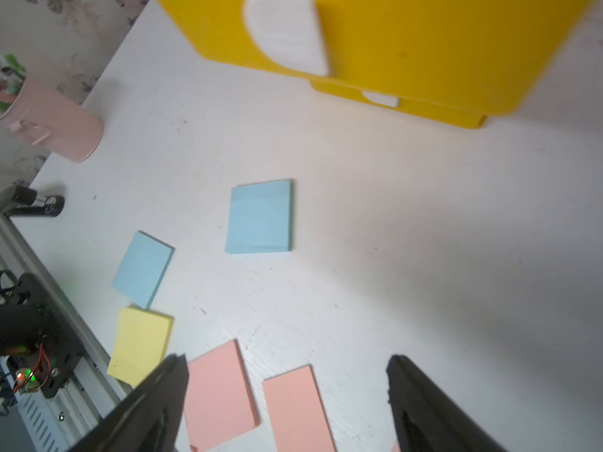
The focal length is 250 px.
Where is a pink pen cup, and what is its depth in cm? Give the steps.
Position in the image: (43, 116)
Edges: (39, 143), (66, 97)
Apparent span = √((66 − 39)² + (143 − 97)²) = 53 px
Physical span ≈ 7.9 cm
Distance from the camera = focal length × physical span / apparent span = 250 × 7.9 / 53 = 37.3 cm
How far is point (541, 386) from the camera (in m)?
0.18
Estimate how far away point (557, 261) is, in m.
0.20
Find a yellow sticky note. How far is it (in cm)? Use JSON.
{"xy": [144, 328], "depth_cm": 30.7}
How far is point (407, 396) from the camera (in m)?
0.08
